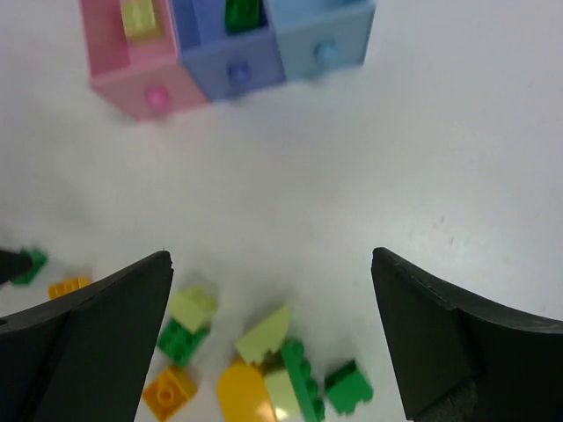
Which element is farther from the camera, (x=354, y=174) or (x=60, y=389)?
(x=354, y=174)

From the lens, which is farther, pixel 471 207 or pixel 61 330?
pixel 471 207

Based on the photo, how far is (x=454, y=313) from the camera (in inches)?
3.08

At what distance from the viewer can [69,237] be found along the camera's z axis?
0.327 metres

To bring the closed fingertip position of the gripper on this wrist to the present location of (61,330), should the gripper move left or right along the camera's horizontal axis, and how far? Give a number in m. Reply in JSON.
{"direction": "left", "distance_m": 0.044}

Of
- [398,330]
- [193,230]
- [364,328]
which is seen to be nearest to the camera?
[398,330]

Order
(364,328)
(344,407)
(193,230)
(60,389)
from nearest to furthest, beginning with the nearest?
1. (60,389)
2. (344,407)
3. (364,328)
4. (193,230)

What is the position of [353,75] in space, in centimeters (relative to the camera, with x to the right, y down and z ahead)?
(6.4, -12.6, 31.5)

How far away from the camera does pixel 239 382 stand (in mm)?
259

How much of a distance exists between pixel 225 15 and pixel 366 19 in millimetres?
129

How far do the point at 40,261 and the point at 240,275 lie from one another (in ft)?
0.626

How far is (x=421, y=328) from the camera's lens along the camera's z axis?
95 millimetres

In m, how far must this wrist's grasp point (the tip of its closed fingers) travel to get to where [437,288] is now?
0.072

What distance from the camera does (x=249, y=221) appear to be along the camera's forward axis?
30.7 centimetres

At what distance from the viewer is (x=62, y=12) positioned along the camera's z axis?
365 mm

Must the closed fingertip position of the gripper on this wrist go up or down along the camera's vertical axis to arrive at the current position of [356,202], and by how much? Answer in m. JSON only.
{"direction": "up", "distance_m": 0.028}

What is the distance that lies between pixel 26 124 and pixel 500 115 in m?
0.451

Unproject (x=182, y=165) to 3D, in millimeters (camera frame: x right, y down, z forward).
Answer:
(-94, -44, 323)

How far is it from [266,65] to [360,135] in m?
0.100

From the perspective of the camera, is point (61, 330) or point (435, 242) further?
point (435, 242)

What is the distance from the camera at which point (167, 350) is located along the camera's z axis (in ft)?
0.921

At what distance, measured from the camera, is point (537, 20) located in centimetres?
30.2

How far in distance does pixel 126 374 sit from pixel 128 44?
1.108 ft

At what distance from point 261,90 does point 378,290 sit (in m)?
0.242

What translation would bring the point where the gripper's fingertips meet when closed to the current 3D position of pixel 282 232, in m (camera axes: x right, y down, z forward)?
(0.005, -0.003, 0.153)

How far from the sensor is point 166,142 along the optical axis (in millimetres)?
328

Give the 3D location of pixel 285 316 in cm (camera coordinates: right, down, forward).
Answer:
(0.2, 7.8, 26.2)
